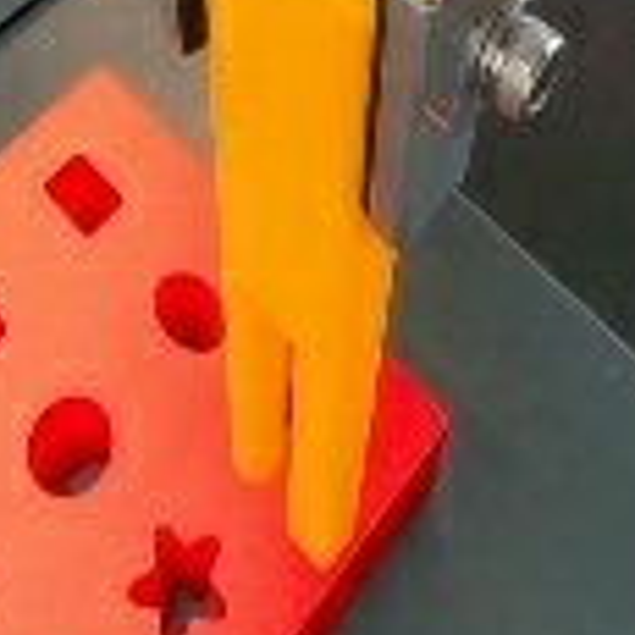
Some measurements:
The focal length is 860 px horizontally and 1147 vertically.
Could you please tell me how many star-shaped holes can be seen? There is one star-shaped hole.
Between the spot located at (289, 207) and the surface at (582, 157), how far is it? 11.9 inches
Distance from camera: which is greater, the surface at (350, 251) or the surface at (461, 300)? the surface at (461, 300)
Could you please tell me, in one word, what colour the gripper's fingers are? Orange
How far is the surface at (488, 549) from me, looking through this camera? 15.6 inches
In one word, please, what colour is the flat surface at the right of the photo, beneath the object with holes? Grey
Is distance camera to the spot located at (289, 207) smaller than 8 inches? yes
